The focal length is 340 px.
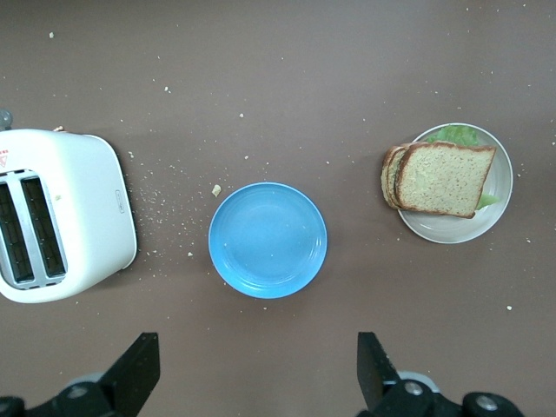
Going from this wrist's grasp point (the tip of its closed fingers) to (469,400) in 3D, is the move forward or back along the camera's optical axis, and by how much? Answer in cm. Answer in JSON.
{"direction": "back", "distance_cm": 6.8}

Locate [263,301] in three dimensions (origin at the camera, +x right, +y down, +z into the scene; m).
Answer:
(-0.031, 0.159, 0.599)

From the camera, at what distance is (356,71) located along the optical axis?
54.7 centimetres

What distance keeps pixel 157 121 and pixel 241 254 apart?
26.3 cm

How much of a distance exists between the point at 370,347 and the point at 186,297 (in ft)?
1.702

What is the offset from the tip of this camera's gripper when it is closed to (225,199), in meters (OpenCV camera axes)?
(-0.080, -0.083, 0.384)

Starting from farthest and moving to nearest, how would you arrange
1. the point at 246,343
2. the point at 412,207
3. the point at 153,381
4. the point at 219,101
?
the point at 246,343 > the point at 219,101 > the point at 412,207 > the point at 153,381

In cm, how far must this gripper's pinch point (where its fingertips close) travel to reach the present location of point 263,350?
48.7

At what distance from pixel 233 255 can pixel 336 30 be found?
1.338ft

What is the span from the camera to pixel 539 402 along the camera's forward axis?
624 mm

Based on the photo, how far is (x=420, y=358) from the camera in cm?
61.3

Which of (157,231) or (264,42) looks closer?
(264,42)

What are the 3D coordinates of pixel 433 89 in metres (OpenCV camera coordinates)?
(0.251, -0.203, 0.551)

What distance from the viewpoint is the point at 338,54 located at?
543mm

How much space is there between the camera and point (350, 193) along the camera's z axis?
0.574 meters

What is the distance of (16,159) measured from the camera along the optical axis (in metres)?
0.405

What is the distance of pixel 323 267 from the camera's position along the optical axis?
590 mm

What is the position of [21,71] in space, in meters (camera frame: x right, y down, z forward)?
(-0.424, -0.230, 0.545)

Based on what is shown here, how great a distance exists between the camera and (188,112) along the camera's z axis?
55.5 cm

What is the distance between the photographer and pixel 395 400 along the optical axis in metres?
0.098

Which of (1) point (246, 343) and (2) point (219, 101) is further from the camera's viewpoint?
(1) point (246, 343)

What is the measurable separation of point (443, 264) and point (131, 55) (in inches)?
24.98

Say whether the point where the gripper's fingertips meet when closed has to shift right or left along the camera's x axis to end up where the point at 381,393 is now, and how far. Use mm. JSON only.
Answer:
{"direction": "right", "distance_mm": 44}

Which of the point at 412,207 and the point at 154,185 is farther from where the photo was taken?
the point at 154,185

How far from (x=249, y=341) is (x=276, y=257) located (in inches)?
6.57

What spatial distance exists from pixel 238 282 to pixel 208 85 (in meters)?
0.333

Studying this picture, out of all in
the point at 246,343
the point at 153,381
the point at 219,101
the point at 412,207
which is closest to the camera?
the point at 153,381
